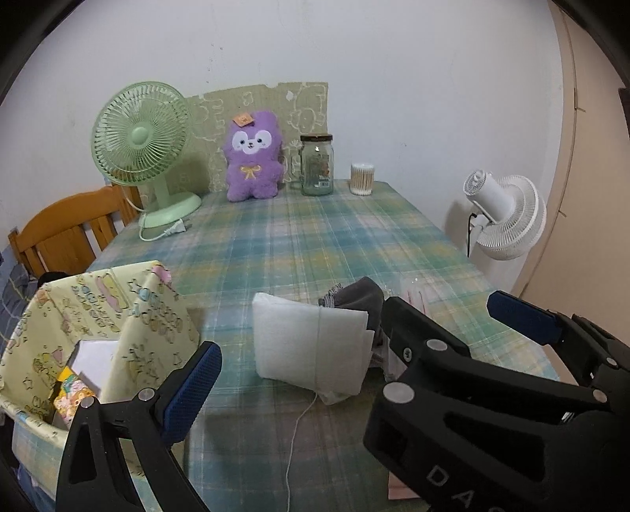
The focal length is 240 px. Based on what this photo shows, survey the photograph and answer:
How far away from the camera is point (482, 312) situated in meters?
0.244

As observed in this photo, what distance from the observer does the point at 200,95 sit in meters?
0.428

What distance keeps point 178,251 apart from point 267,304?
27.8 centimetres

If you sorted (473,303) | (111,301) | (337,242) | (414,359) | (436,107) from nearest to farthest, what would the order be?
(414,359), (111,301), (473,303), (337,242), (436,107)

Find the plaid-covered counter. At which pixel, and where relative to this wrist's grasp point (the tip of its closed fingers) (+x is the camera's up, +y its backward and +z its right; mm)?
(315, 244), offset (81, -231, -3)

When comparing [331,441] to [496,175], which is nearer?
[331,441]

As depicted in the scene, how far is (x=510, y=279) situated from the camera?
3.277 feet

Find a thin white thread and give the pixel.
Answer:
[303,414]

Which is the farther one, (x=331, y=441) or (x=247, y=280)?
(x=247, y=280)

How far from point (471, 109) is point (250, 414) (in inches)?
35.80

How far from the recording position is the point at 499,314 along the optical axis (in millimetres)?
124

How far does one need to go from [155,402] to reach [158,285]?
11.6 centimetres

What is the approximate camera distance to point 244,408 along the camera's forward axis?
6.64 inches

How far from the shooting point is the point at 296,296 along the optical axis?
0.274 meters

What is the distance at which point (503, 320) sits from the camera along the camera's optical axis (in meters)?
0.120

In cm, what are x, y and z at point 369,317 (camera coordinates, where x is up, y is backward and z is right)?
(-3.2, -18.0, 3.9)

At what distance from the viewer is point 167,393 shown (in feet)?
0.219

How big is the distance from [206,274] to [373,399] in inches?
10.13

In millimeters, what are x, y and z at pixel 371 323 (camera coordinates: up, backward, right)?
(-37, -179, 41)
